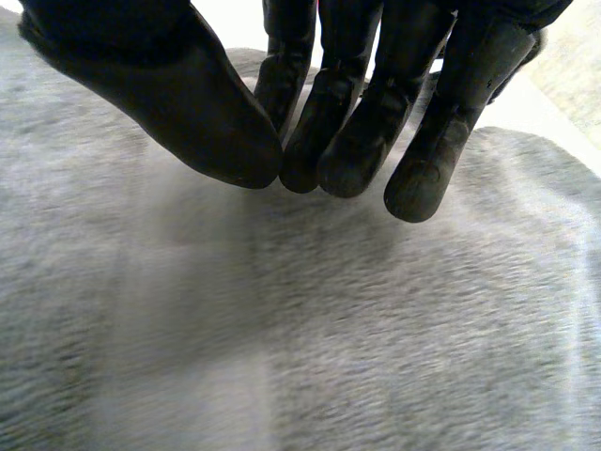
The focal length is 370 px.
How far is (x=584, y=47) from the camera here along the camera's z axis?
2.300ft

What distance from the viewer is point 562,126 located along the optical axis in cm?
66.5

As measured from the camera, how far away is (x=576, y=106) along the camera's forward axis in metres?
0.70

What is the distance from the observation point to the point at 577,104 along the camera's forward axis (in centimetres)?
70.2

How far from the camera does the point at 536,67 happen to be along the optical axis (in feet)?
2.53

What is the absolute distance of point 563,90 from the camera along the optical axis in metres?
0.72

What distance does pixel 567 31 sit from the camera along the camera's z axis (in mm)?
728

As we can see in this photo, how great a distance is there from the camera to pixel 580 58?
0.70 metres
